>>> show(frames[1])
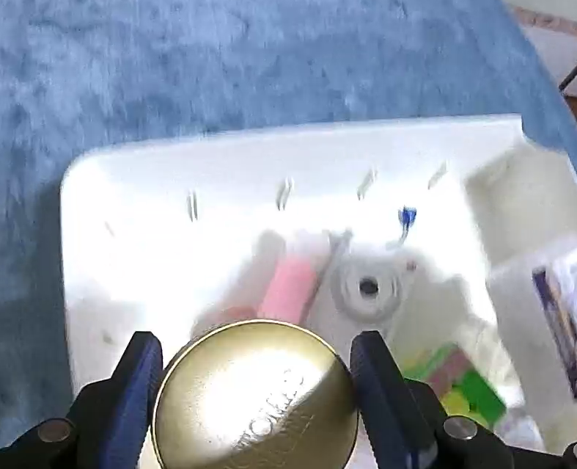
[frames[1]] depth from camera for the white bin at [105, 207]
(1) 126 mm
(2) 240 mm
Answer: (2)
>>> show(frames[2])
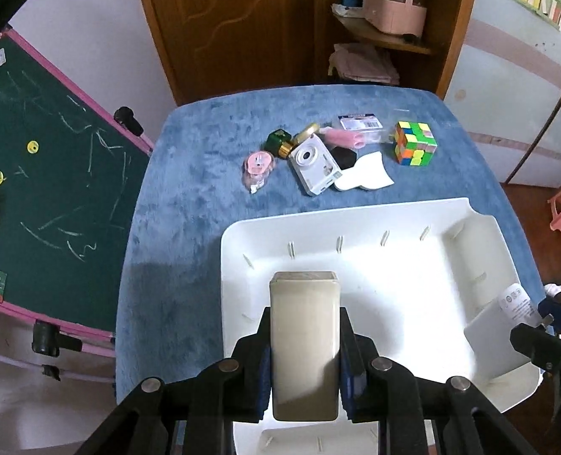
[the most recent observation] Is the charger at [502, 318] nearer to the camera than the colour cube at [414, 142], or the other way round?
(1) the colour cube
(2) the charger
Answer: (2)
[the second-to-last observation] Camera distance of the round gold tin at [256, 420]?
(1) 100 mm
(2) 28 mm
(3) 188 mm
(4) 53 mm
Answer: (1)
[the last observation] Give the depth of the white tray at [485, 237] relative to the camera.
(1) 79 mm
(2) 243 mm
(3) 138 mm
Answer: (2)
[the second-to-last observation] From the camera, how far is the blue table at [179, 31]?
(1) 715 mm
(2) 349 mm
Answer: (2)
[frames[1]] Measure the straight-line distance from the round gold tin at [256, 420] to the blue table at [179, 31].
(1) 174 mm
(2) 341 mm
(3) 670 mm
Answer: (2)
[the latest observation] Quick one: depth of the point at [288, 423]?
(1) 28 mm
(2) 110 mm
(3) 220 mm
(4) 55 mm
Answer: (3)
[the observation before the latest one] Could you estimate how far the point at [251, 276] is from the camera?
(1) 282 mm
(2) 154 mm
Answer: (1)
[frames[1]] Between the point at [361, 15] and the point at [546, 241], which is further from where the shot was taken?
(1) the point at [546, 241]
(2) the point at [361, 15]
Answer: (2)
